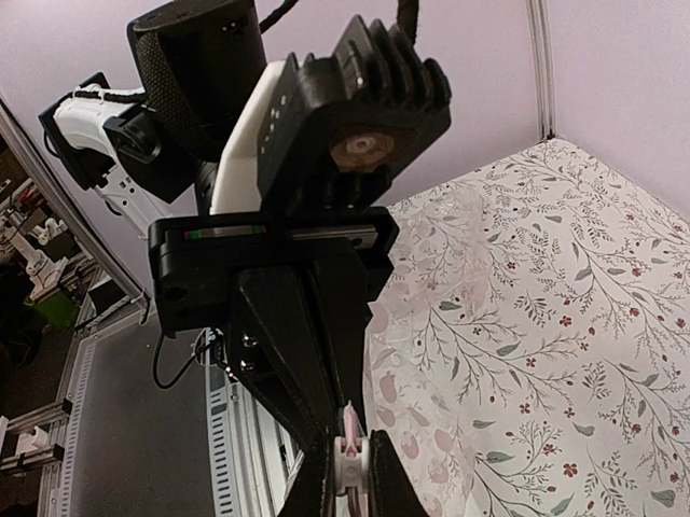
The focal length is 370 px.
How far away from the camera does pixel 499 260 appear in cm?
53.8

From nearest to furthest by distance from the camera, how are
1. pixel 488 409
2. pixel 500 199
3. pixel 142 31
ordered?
pixel 142 31 → pixel 488 409 → pixel 500 199

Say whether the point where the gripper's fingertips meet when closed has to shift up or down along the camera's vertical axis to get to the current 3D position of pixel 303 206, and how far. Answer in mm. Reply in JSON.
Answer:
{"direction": "up", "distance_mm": 66}

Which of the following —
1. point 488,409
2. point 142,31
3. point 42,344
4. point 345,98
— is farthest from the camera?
point 42,344

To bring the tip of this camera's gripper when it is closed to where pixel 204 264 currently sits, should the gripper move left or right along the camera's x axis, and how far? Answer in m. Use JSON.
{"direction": "left", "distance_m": 0.046}

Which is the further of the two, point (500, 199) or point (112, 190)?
point (500, 199)

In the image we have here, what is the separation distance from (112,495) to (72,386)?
1.107ft

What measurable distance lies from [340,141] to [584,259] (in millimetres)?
545

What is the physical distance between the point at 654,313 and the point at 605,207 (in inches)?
9.20

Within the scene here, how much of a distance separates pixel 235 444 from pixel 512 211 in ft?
1.906

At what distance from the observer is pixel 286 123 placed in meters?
0.074

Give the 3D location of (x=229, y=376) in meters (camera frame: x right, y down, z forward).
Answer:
(-0.178, 0.183, 0.521)

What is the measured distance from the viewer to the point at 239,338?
0.131 metres

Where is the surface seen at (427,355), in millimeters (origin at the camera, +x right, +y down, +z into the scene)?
(107, 131, 465)

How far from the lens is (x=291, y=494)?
0.206ft

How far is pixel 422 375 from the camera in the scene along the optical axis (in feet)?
1.469

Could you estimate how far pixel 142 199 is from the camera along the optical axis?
41.1 centimetres

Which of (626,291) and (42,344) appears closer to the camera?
(626,291)

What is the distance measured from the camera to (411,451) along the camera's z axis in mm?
377

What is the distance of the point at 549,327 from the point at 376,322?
9.68 inches

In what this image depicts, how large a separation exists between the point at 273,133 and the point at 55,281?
1348mm

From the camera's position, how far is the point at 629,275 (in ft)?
1.404

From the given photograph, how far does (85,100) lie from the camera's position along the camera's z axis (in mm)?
283

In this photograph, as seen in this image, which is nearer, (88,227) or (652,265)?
(652,265)

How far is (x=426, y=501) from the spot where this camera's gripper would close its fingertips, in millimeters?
327

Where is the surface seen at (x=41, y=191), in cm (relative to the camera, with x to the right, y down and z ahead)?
(-56.9, -12.2, 51.5)

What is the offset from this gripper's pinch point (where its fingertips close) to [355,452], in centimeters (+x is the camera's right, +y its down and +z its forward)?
(0.1, -0.2, -0.9)
